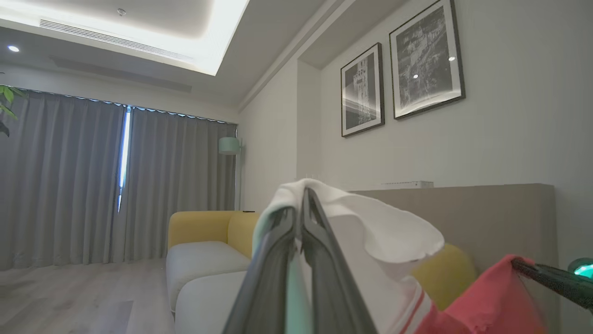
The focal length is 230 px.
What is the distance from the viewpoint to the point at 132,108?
3.017 m

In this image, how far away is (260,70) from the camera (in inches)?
105.10

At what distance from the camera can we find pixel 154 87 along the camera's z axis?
313.8 centimetres

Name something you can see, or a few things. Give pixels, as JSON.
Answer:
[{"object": "garment", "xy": [384, 227]}]

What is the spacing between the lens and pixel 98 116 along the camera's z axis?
2.816 meters

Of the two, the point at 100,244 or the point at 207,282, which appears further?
the point at 100,244

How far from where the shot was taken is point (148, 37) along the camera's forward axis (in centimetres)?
237.4

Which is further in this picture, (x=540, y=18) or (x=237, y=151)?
(x=237, y=151)

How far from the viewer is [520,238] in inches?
28.18

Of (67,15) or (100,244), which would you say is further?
(100,244)

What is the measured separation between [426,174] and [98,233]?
11.620ft

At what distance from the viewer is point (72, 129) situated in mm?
2663

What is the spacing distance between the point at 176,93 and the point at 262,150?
1726 millimetres

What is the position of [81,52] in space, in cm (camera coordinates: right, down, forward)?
(-236.2, -136.2, 234.6)

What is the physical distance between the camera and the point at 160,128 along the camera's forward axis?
10.394 feet

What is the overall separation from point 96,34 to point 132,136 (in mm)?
1211

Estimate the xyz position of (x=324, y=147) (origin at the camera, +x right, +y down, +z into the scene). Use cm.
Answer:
(26.0, -27.3, 213.6)

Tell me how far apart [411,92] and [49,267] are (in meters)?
3.897
